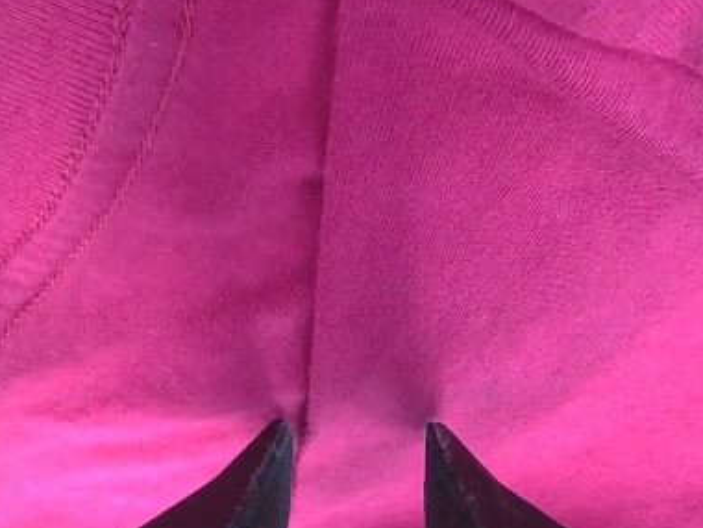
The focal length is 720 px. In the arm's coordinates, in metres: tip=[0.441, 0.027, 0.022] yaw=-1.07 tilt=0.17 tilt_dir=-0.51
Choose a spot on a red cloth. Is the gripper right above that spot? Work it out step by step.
Red cloth: pixel (561, 175)
Going straight down, the gripper lands at: (355, 431)
Error right in the image ≈ 0.033 m
Error up in the image ≈ 0.057 m
Image right, in the arm's axes = (cos(yaw), sin(yaw)) = (cos(-1.07), sin(-1.07)) = (0.480, -0.877)
Image up, in the arm's axes = (-sin(yaw), cos(yaw)) = (0.877, 0.480)
Move = error right · image right + error up · image up = 0.033 · (0.480, -0.877) + 0.057 · (0.877, 0.480) = (0.066, -0.002) m
Target = tip + move = (0.441, 0.027) + (0.066, -0.002) = (0.507, 0.025) m
Length of the move = √(0.066² + (-0.002)²) = 0.066 m
Lined up (within 0.02 m)? 0.066 ≥ 0.02, so no
